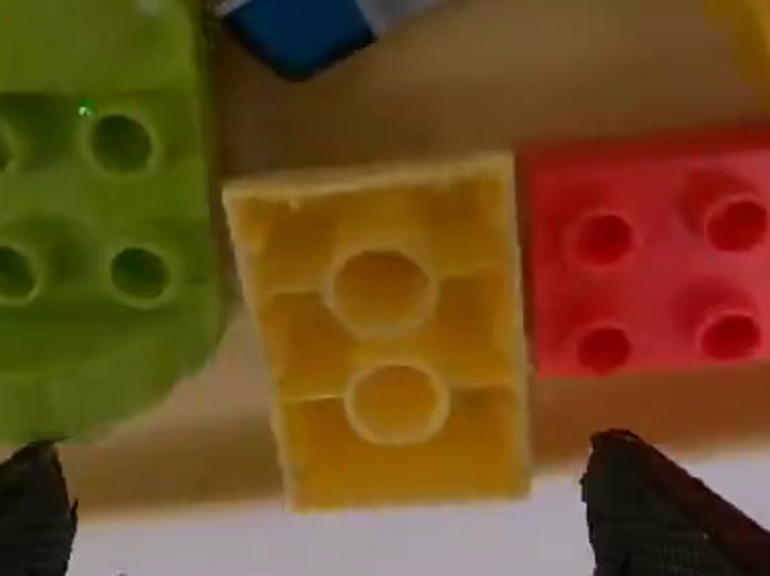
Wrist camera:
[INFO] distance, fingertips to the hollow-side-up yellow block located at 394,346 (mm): 17
